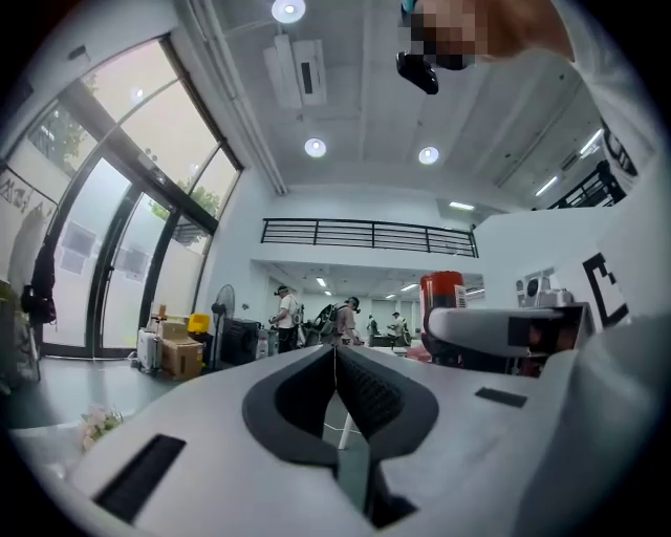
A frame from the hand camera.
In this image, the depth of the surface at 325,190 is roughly four hundred sixty centimetres.
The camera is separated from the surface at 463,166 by three hundred ninety-six centimetres.
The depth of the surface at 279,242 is four hundred thirteen centimetres.
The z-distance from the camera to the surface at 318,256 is three hundred ninety-four centimetres.
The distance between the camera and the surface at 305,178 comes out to four hundred sixty centimetres.
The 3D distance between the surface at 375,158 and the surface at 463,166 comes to three hundred twelve centimetres.
